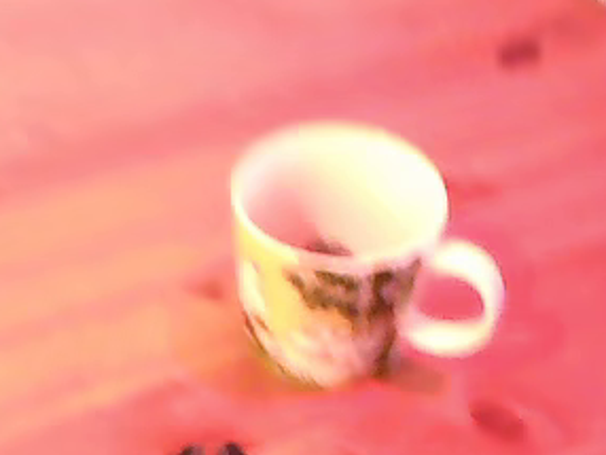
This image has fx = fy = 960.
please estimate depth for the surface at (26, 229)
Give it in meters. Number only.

0.467

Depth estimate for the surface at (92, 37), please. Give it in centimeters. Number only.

60.4

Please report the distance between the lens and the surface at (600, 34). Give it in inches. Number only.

24.8

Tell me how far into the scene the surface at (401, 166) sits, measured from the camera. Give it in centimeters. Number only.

40.1

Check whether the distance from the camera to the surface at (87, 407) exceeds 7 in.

Yep.

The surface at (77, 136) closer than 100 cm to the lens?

Yep.

